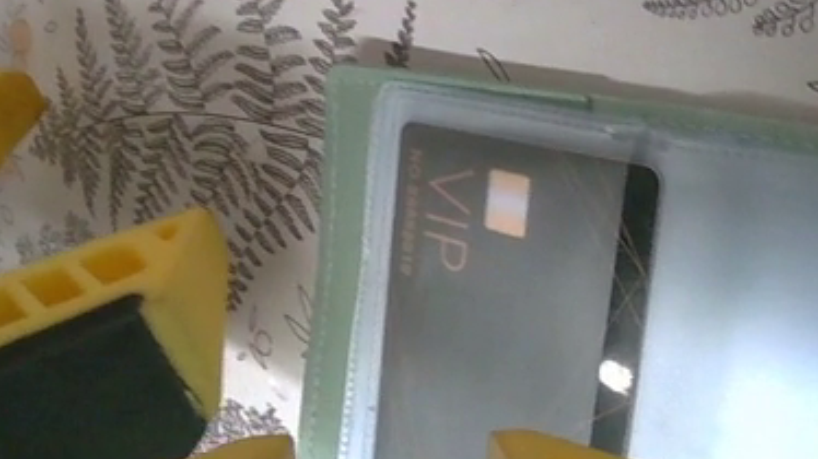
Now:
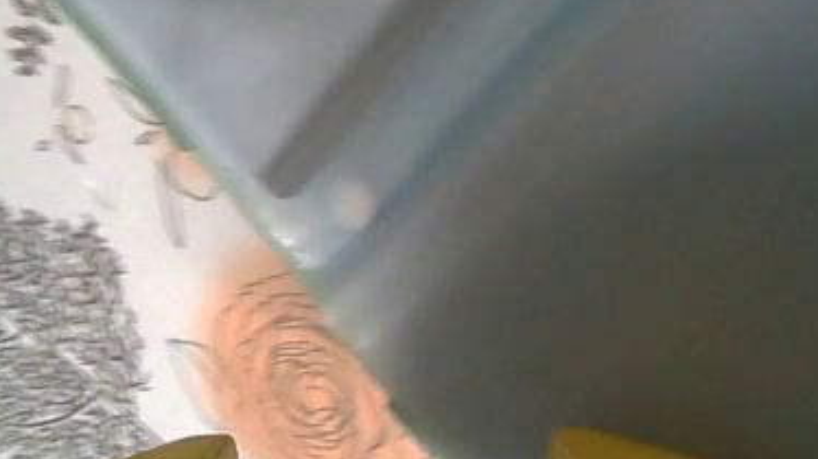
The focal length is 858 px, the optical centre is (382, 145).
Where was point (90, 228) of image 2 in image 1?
[271, 412]
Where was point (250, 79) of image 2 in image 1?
[370, 318]
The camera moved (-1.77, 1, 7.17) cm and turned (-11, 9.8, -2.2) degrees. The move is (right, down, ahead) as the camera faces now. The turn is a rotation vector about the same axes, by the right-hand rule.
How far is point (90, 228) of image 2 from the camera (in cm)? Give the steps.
Match in image 1: (271, 412)
Lens distortion: small
With the camera's turn undone = (271, 412) rotated by (11, -9.8, 2.2) degrees = (117, 239)
Shift in x = 117 − 90 = 27 px
Pixels from centre = 117 − 382 = -265 px
Depth = (focal length × move right − pixels from centre × move ahead) / shift = (858 × (-1.77) − (-265) × 7.17) / 27 = (-1518.66 − (-1900.05)) / 27 = 381.39 / 27 = 14.1 cm
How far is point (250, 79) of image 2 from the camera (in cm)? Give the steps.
Match in image 1: (370, 318)
Lens distortion: small
With the camera's turn undone = (370, 318) rotated by (11, -9.8, 2.2) degrees = (219, 149)
Shift in y = 149 − 79 = 70 px
Pixels from centre = 149 − 145 = 4 px
Depth = (focal length × move down − pixels from centre × move ahead) / shift = (858 × 1 − 4 × 7.17) / 70 = (858 − 28.68) / 70 = 829.32 / 70 = 11.8 cm
